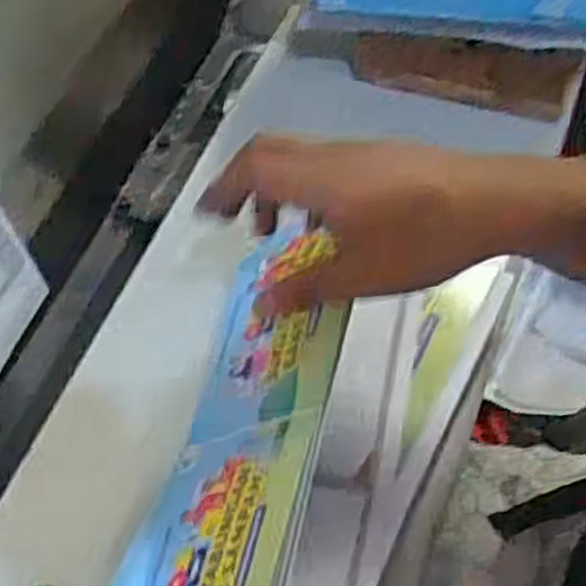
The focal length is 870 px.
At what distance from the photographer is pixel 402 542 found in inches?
18.79

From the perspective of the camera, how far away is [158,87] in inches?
33.31

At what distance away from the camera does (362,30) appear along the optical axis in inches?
26.17

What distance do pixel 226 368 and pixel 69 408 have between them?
12.4 cm

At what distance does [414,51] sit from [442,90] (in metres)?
0.039

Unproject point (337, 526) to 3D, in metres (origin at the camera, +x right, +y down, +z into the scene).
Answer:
(0.024, 0.127, 0.464)

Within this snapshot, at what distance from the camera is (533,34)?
64.2 centimetres

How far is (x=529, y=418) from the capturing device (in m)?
1.109

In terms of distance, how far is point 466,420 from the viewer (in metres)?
0.523

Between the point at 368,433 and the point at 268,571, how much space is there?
127mm

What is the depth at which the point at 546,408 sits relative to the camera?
3.677 ft

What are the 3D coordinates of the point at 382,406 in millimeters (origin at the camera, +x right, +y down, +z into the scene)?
(50, 64, 489)

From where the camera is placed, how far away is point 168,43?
83.2 cm

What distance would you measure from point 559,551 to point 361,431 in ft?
0.467

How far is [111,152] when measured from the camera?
0.814 m

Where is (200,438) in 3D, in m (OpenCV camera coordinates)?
(-0.051, 0.081, 0.478)

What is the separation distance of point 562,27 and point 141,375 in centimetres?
37.3

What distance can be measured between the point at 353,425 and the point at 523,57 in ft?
1.073
